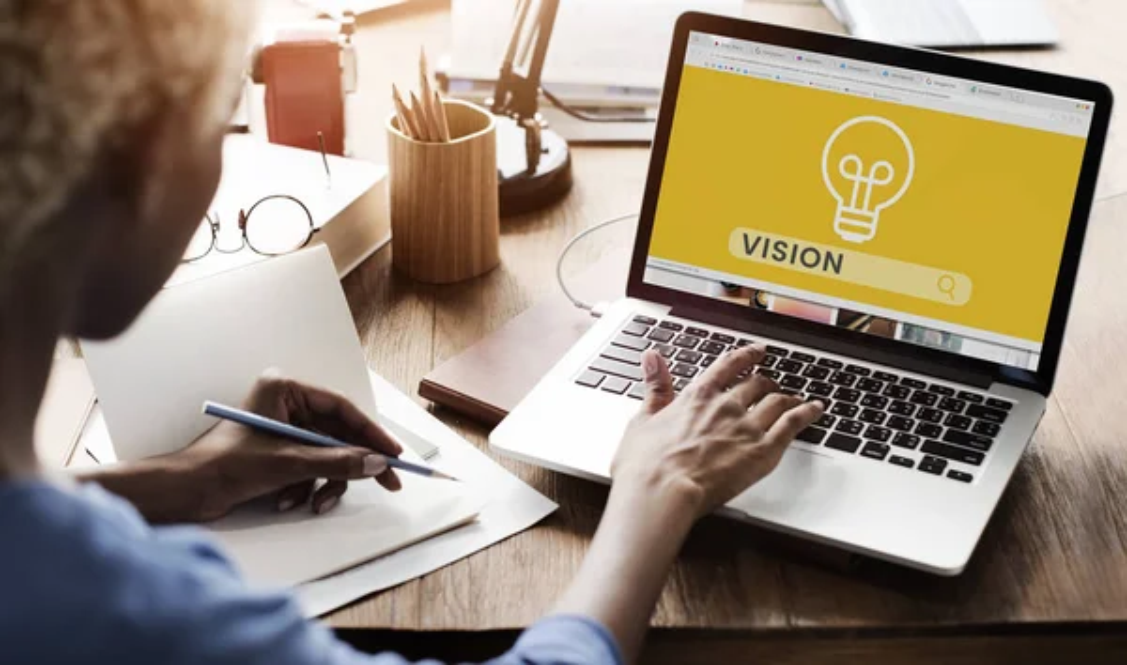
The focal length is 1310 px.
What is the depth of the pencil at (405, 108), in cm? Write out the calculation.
Opposite edges: (393, 83), (420, 141)
True size across the view ≈ 6.1 cm
Size in the image = sqrt((420 - 393)^2 + (141 - 83)^2) = 64 px
Depth = focal length * true size / size in the image = 1310 * 6.1 / 64 = 124.9 cm
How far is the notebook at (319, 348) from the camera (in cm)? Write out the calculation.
Opposite edges: (170, 286), (346, 570)
True size across the view ≈ 25.7 cm
Size in the image = sqrt((346 - 170)^2 + (570 - 286)^2) = 334 px
Depth = focal length * true size / size in the image = 1310 * 25.7 / 334 = 100.8 cm
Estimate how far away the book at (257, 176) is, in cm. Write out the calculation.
Opposite edges: (169, 284), (385, 167)
True size across the view ≈ 25.4 cm
Size in the image = sqrt((385 - 169)^2 + (284 - 167)^2) = 246 px
Depth = focal length * true size / size in the image = 1310 * 25.4 / 246 = 135.3 cm
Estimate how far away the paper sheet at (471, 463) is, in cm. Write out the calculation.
Opposite edges: (447, 425), (309, 614)
True size across the view ≈ 17.9 cm
Size in the image = sqrt((447 - 309)^2 + (614 - 425)^2) = 234 px
Depth = focal length * true size / size in the image = 1310 * 17.9 / 234 = 100.2 cm
